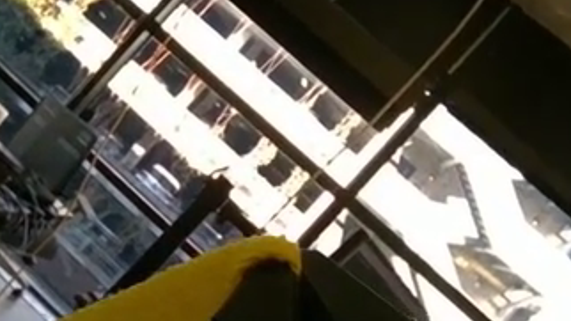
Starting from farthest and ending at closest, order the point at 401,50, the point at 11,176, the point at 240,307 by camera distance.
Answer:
the point at 401,50 > the point at 11,176 > the point at 240,307

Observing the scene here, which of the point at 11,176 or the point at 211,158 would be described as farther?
the point at 211,158

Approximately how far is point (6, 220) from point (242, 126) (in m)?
1.643

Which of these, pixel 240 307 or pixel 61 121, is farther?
pixel 61 121

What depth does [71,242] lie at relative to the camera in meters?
3.244

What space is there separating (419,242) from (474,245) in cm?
29.7

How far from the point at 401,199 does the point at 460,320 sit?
742mm

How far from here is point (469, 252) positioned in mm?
3260

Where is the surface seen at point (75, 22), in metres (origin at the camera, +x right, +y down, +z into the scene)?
(-1.285, -0.842, 3.424)

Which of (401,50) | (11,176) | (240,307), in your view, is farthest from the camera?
(401,50)

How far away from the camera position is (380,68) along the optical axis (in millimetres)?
3252

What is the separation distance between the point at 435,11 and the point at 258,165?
50.20 inches

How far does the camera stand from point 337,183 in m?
3.310

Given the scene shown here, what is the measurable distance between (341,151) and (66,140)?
158.8 cm

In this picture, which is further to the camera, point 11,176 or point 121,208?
point 121,208

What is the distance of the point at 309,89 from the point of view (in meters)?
3.360

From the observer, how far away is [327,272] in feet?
0.312

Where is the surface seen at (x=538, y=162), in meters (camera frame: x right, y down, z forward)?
(1.299, 0.013, 3.096)

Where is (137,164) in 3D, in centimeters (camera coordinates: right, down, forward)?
(-88.7, 2.2, 335.7)

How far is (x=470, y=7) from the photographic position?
316.8 centimetres

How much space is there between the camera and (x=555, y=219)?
10.629ft

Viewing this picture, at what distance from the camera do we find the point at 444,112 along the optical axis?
332.9cm

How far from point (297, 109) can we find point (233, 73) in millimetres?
428
